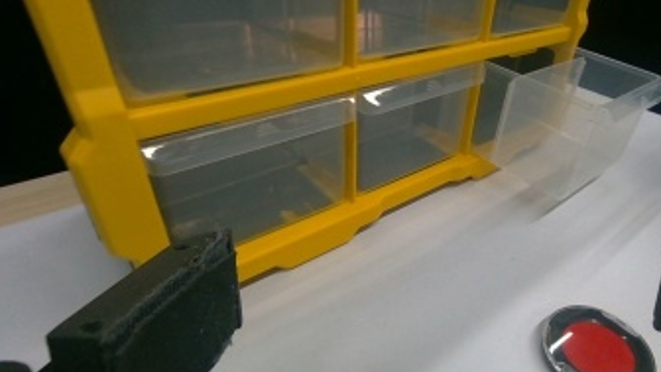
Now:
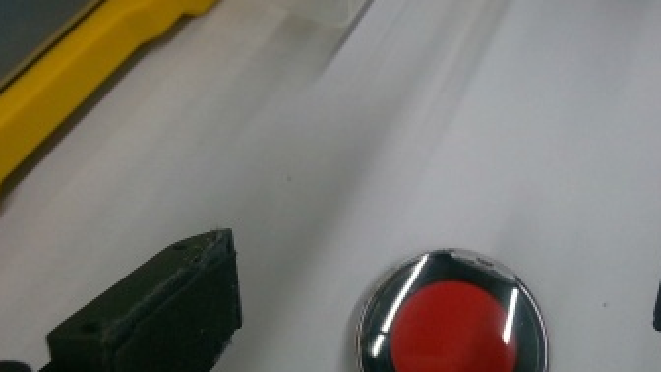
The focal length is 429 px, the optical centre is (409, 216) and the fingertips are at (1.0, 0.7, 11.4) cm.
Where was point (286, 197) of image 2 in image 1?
[508, 265]
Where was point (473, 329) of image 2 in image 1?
[609, 346]
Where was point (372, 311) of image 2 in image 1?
[554, 321]
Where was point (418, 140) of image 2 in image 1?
[587, 262]
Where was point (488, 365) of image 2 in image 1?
[617, 365]
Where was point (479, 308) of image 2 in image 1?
[613, 338]
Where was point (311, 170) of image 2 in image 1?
[524, 258]
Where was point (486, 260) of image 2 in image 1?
[621, 321]
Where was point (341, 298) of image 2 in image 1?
[533, 316]
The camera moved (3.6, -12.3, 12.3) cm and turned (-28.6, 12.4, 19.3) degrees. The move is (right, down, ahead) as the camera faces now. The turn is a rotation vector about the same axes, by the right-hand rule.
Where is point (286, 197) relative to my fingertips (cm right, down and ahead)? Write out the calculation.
Same point in image 1: (508, 265)
Lens distortion: small
Without the rotation = (508, 265) rotated by (28.6, -12.4, -19.3) degrees = (391, 24)
Parallax in y = 24 - 197 = -173 px
Pixels from centre = 24 - 216 = -192 px
Depth = (focal length * move down - pixels from centre * move ahead) / parallax = (429 * (-12.3) - (-192) * 12.3) / (-173) = (-5276.7 - (-2361.6)) / (-173) = -2915.1 / (-173) = 16.9 cm
Right of the camera = (x - centre x) * depth / focal length = (286 - 409) * 16.9 / 429 = -4.8 cm
Down from the camera = (y - centre y) * depth / focal length = (197 - 216) * 16.9 / 429 = -0.7 cm
From the fingertips = (right, down, depth) - fingertips = (-4.8, -0.7, 16.9) - (1.0, 0.7, 11.4) = (-5.8, -1.4, 5.5) cm
If I closed now, would that point be between the fingertips? no
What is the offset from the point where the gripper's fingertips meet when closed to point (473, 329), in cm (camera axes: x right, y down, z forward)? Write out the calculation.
Same point in image 1: (609, 346)
Lens distortion: small
Without the rotation = (609, 346) rotated by (28.6, -12.4, -19.3) degrees = (500, 74)
Parallax in y = 74 - 329 = -255 px
Pixels from centre = 74 - 216 = -142 px
Depth = (focal length * move down - pixels from centre * move ahead) / parallax = (429 * (-12.3) - (-142) * 12.3) / (-255) = (-5276.7 - (-1746.6)) / (-255) = -3530.1 / (-255) = 13.8 cm
Right of the camera = (x - centre x) * depth / focal length = (473 - 409) * 13.8 / 429 = 2.1 cm
Down from the camera = (y - centre y) * depth / focal length = (329 - 216) * 13.8 / 429 = 3.6 cm
From the fingertips = (right, down, depth) - fingertips = (2.1, 3.6, 13.8) - (1.0, 0.7, 11.4) = (1.1, 2.9, 2.4) cm
If I closed now, would that point be between the fingertips? no
